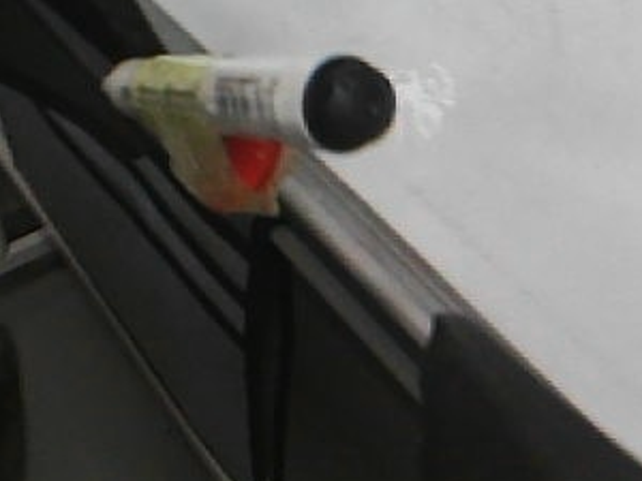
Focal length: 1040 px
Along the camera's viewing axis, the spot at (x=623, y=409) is 29.7 cm out.
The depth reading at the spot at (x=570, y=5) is 31.7 cm.
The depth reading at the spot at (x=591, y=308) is 30.5 cm.
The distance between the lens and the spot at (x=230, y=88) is 20.6 cm.
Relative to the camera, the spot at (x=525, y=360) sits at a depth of 31.1 cm.
